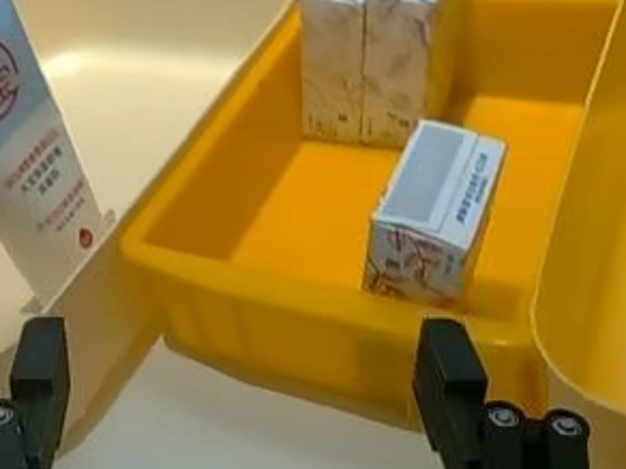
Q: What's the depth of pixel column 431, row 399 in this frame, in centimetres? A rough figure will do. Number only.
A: 17
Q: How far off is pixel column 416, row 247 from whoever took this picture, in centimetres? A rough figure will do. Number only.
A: 30
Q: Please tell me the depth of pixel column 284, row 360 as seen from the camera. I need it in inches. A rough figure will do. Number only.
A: 15
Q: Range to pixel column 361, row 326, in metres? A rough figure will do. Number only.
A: 0.32
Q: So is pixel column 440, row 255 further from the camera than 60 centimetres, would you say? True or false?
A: false
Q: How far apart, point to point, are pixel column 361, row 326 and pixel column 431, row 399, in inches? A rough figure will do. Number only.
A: 6
